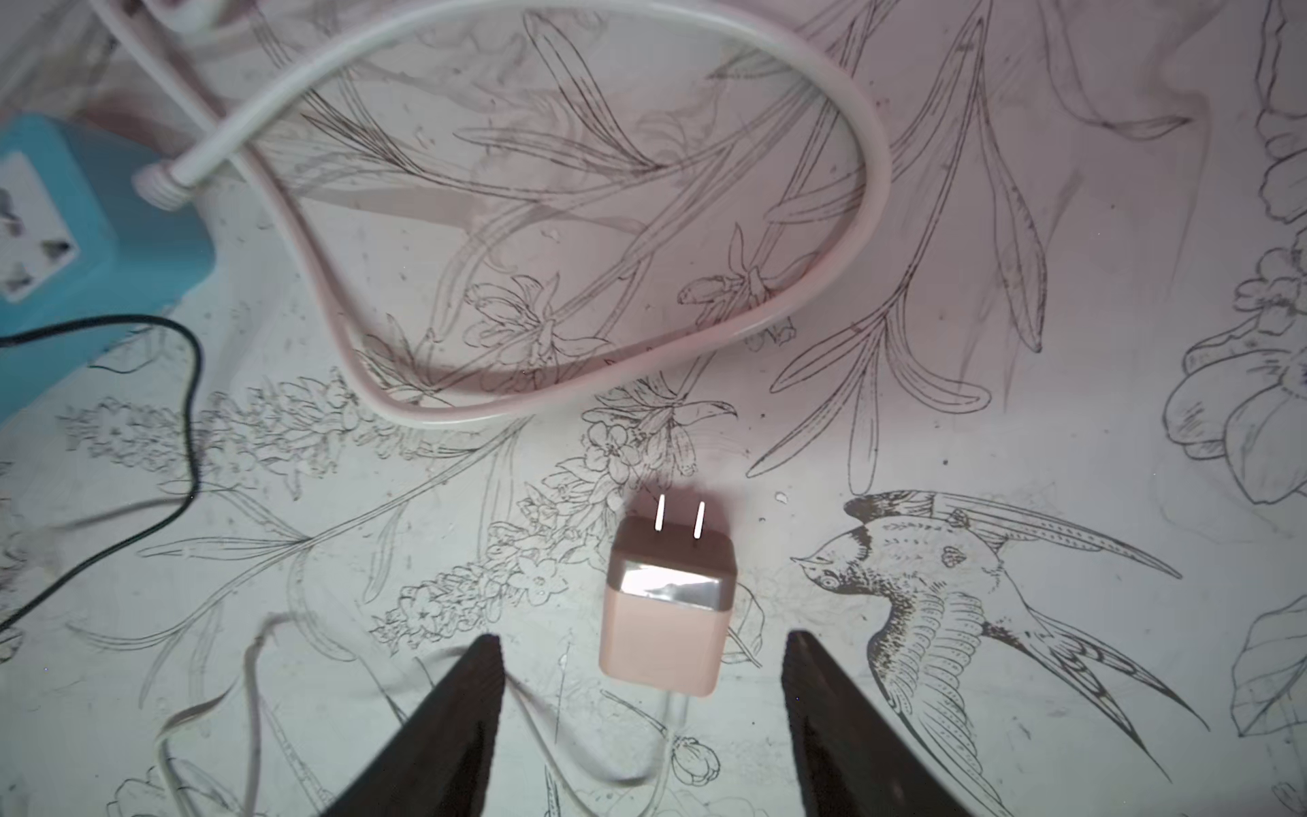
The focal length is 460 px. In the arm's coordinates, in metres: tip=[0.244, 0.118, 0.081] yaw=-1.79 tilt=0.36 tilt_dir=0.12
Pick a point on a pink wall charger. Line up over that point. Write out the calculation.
Pink wall charger: at (668, 612)
Going straight down, the gripper lands at: (665, 548)
Offset right in the picture ≈ 0.002 m
Offset up in the picture ≈ -0.017 m
Picture right, in the arm's axes = (cos(yaw), sin(yaw)) = (cos(-1.79), sin(-1.79)) = (-0.217, -0.976)
Picture up, in the arm's axes = (-sin(yaw), cos(yaw)) = (0.976, -0.217)
Move = offset right · picture right + offset up · picture up = 0.002 · (-0.217, -0.976) + (-0.017) · (0.976, -0.217) = (-0.017, 0.002) m
New position = tip + move = (0.244, 0.118) + (-0.017, 0.002) = (0.227, 0.120) m
Length of the move = √((-0.017)² + 0.002²) = 0.017 m
Lined up before moving (within 0.02 m)? 0.017 < 0.02, so yes
